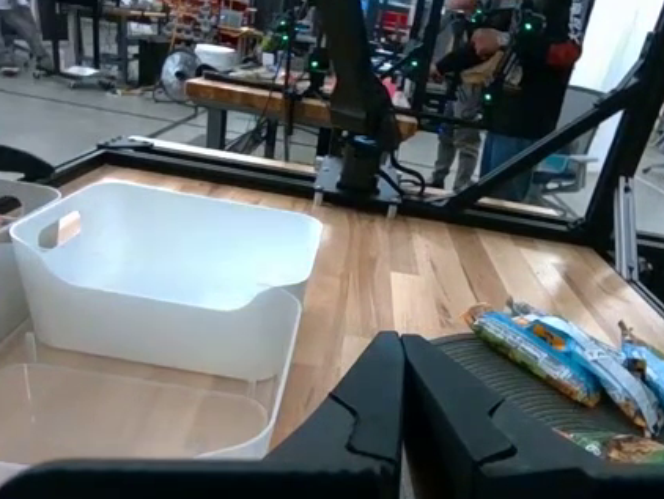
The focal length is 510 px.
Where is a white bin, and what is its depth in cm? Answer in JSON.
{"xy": [184, 246], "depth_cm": 45.1}
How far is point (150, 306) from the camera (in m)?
0.323
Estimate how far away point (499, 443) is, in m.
0.061
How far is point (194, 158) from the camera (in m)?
0.734
